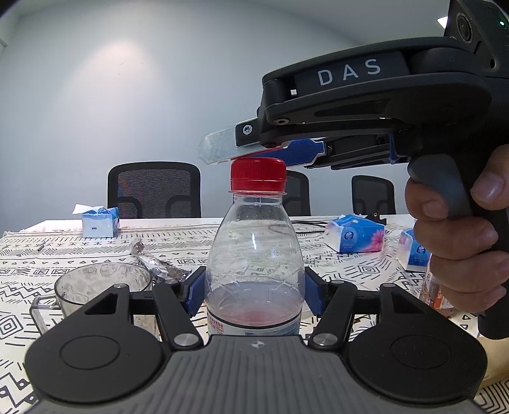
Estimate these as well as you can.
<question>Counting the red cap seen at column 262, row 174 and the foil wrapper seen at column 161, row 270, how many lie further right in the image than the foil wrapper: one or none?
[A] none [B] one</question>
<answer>[B] one</answer>
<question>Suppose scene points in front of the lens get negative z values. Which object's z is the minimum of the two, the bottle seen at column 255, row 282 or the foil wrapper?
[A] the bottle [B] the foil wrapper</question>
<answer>[B] the foil wrapper</answer>
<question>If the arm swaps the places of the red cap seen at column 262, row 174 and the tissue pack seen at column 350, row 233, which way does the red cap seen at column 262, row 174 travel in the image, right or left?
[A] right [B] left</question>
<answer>[A] right</answer>
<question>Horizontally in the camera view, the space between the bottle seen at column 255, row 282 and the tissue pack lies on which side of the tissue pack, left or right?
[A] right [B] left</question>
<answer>[B] left</answer>
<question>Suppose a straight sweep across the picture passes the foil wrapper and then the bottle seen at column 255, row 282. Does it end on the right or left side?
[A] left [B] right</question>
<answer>[B] right</answer>
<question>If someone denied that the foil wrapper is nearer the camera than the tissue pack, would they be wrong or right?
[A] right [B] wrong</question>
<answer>[B] wrong</answer>
